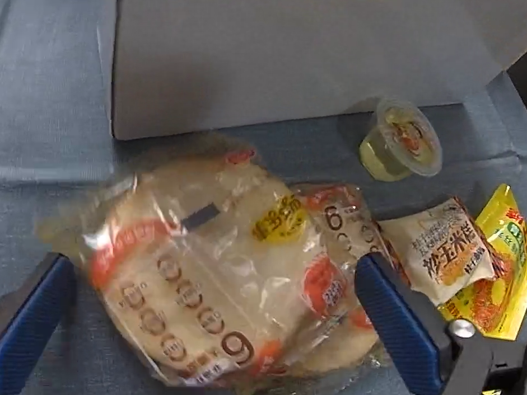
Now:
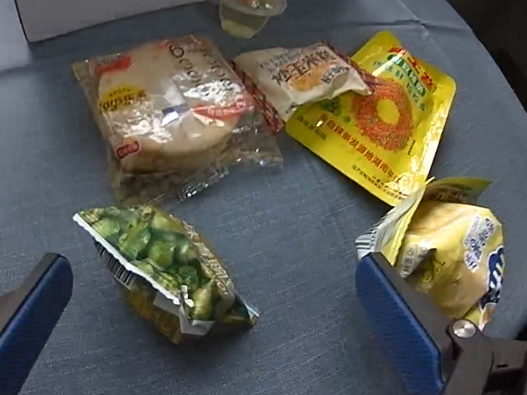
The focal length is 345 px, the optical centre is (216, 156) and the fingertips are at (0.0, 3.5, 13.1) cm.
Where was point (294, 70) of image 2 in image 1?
[444, 255]
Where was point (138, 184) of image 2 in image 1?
[268, 392]
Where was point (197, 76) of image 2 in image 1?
[355, 262]
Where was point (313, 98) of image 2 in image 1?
[454, 292]
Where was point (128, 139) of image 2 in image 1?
[270, 344]
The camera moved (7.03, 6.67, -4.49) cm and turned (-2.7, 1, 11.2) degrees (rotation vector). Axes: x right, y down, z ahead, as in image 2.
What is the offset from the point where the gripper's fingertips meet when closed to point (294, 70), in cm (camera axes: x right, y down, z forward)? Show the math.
Same point in image 1: (444, 255)
Lens distortion: too large to triangulate
Estimated depth ~ 18.3 cm
Right of the camera ~ 4.3 cm
Down from the camera ~ -4.8 cm
From the fingertips = (right, down, depth) - fingertips = (4.3, -4.8, 18.3) - (0.0, 3.5, 13.1) = (4.3, -8.3, 5.2) cm
Would the fingertips close on that exact spot? no
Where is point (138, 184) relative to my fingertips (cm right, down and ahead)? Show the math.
Same point in image 1: (268, 392)
Lens distortion: too large to triangulate
Estimated depth ~ 15.6 cm
Right of the camera = (x - centre x) * depth / focal length = (138 - 216) * 15.6 / 345 = -3.5 cm
Down from the camera = (y - centre y) * depth / focal length = (184 - 156) * 15.6 / 345 = 1.3 cm
From the fingertips = (right, down, depth) - fingertips = (-3.5, 1.3, 15.6) - (0.0, 3.5, 13.1) = (-3.5, -2.2, 2.5) cm
Would the fingertips close on that exact spot? no
